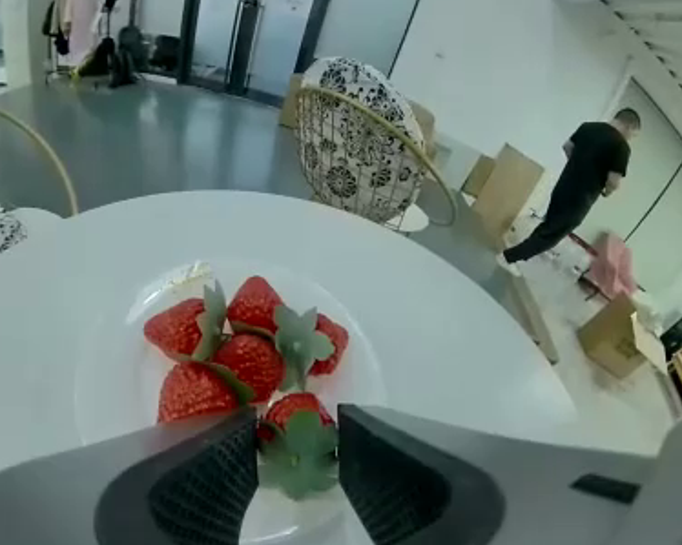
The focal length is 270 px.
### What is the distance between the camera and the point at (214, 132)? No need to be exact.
~2216 mm

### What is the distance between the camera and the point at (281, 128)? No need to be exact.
~2749 mm

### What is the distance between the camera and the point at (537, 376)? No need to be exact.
~232 mm

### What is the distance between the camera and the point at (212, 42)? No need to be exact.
~2549 mm

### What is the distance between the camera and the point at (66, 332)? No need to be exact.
~106 mm

